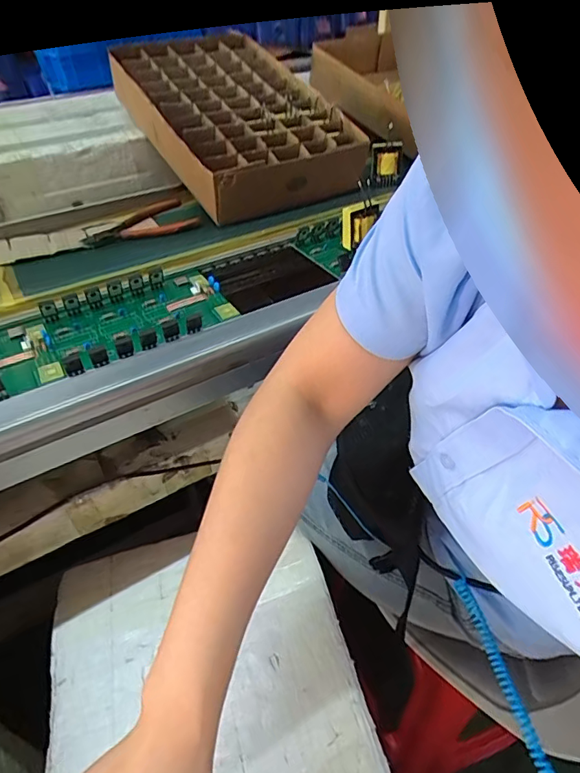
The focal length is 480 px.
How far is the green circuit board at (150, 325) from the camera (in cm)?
49.6
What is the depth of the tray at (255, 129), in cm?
74.5
